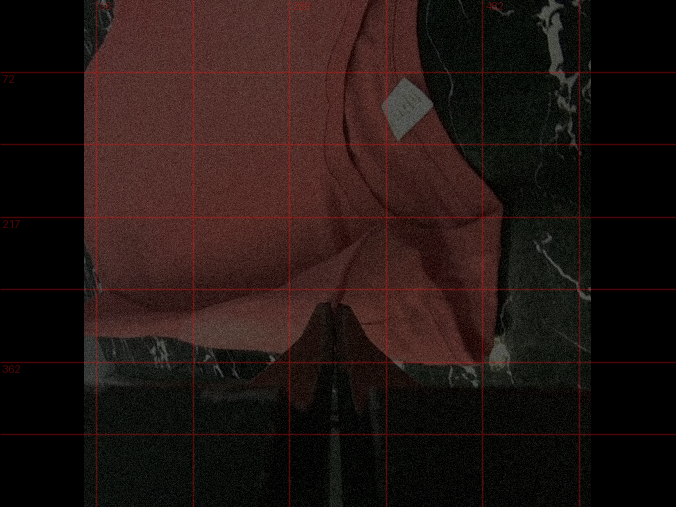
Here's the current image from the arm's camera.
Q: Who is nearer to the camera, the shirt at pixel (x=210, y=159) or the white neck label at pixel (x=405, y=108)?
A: the white neck label
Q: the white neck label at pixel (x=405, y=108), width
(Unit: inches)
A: 1.2 inches
